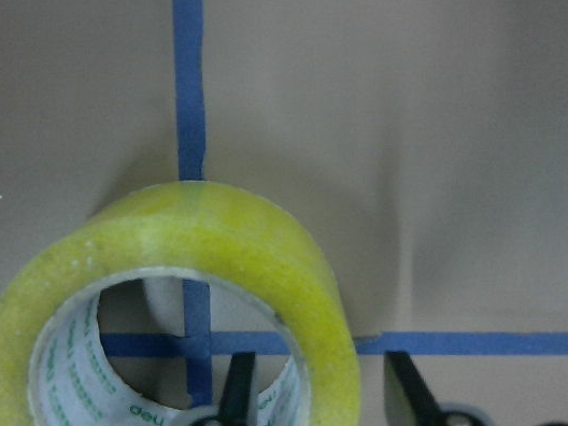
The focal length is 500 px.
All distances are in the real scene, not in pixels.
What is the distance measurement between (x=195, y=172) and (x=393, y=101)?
0.07 m

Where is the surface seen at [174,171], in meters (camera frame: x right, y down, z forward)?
(-0.038, -0.015, 0.176)

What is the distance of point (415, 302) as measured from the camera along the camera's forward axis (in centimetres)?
18.7

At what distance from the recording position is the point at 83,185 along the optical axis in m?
0.18

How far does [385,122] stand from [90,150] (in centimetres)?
10.3

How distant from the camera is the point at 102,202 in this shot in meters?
0.18

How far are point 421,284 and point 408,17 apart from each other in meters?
0.09

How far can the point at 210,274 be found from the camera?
13.2cm

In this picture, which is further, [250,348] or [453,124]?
[250,348]

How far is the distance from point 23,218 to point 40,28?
67mm

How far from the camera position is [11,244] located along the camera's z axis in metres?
0.18

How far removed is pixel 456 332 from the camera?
190 millimetres

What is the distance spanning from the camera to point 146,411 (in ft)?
0.64

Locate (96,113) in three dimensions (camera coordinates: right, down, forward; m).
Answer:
(-0.065, -0.034, 0.171)

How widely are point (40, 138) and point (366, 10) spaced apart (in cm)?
12.0

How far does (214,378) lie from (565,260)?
13.8 cm

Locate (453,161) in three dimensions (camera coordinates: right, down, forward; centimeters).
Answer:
(5.9, -1.8, 17.4)

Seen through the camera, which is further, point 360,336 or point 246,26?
point 360,336

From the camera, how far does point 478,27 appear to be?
6.43 inches

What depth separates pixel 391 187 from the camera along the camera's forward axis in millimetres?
177
